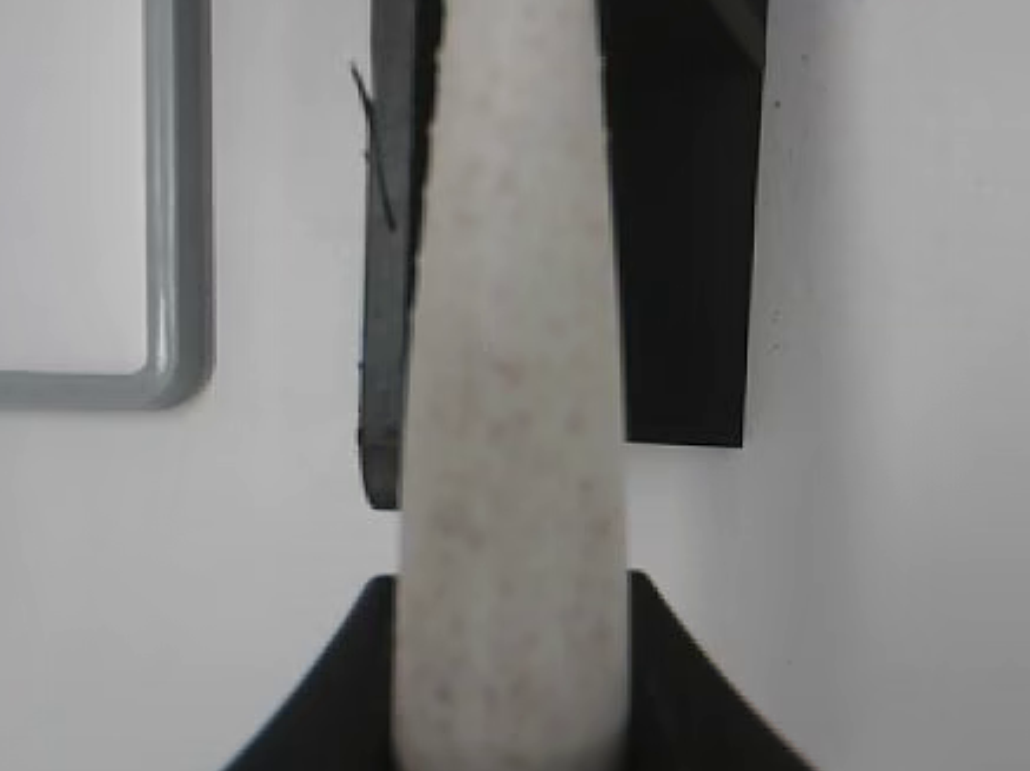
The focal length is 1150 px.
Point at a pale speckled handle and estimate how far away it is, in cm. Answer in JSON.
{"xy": [510, 703], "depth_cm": 8.6}
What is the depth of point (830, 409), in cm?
23.8
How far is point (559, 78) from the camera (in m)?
0.09
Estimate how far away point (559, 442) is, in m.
0.09
